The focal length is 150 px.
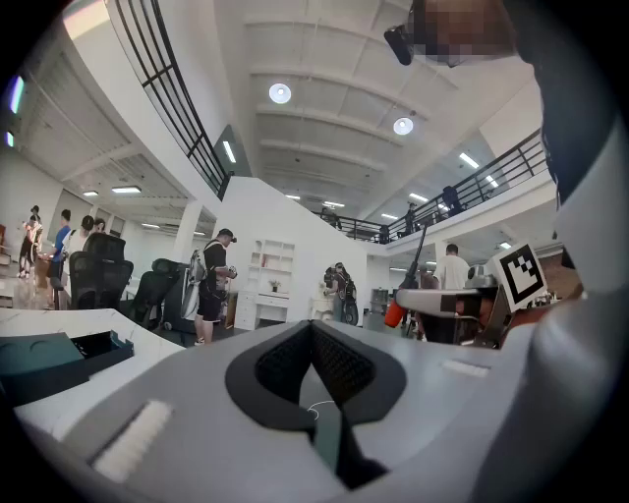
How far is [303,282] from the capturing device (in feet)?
10.845

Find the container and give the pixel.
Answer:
(43, 356)

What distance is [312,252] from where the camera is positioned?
3525 millimetres

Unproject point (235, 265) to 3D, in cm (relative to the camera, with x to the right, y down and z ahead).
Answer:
(-169.9, 41.2, 312.0)

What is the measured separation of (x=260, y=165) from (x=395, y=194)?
20.346 feet

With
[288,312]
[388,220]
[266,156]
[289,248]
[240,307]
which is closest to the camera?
[240,307]

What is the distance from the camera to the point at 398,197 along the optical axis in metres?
6.298

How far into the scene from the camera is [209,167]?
274.6 centimetres

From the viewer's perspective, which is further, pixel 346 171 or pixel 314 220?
pixel 346 171

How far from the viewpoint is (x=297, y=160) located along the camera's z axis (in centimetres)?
575.1

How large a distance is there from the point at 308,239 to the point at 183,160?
3003 mm

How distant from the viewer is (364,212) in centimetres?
800.1

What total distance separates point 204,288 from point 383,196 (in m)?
7.474

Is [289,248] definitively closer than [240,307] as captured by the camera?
No

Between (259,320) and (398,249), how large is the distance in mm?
5378

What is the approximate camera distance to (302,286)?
3279mm

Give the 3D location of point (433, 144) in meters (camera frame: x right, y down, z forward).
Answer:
(4.194, -3.505, 3.548)

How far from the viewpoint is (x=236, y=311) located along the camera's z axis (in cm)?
255.0
